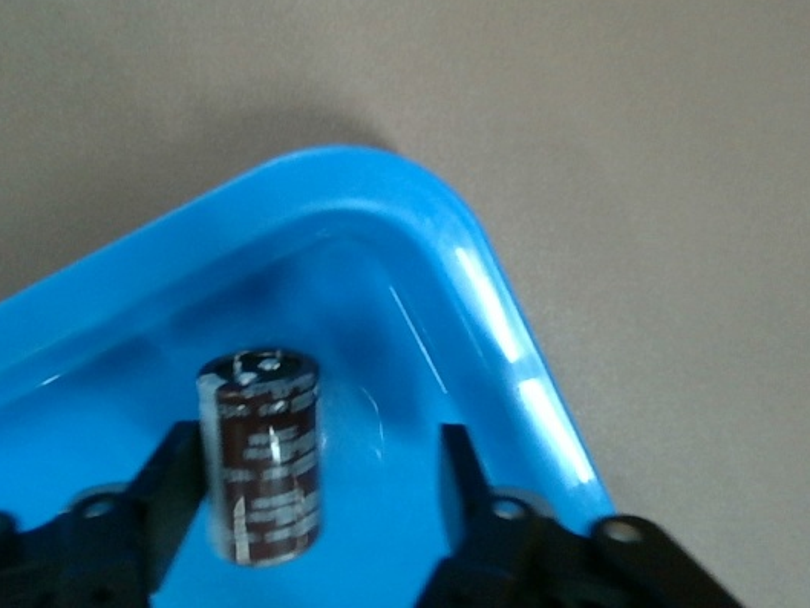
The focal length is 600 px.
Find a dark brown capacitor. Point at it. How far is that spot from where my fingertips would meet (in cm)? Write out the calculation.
Where the fingertips would meet: at (319, 471), depth ≈ 16.4 cm
Dark brown capacitor: at (264, 455), depth ≈ 13.7 cm
Forward = object depth - fingertip depth = 13.7 - 16.4 = -2.7 cm
Right of the fingertips ≈ -1.1 cm
Down from the fingertips ≈ -1.4 cm
Distance = sqrt(forward^2 + right^2 + down^2) = sqrt((-2.7)^2 + (-1.1)^2 + (-1.4)^2) = 3.2 cm
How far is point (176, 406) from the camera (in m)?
0.160
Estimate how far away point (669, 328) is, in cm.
17.1
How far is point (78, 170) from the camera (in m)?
0.152
